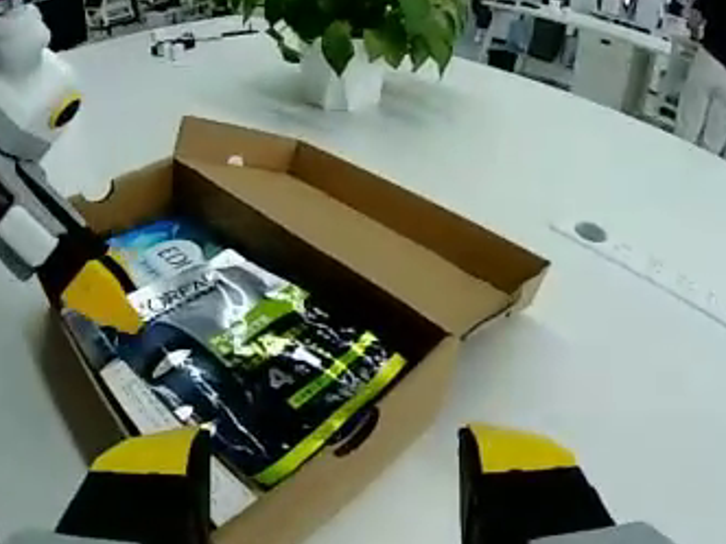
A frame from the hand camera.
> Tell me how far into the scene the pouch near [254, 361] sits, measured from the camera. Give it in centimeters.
24.3 centimeters or so.
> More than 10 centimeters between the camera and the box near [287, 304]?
yes
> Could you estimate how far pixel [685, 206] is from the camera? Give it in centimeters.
Around 55.0 centimeters.
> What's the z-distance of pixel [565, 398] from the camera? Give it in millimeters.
305 millimeters or so.
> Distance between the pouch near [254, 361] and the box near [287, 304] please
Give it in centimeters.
Straight line: 5.1 centimeters.
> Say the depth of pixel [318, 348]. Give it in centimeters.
Estimated at 25.6 centimeters.
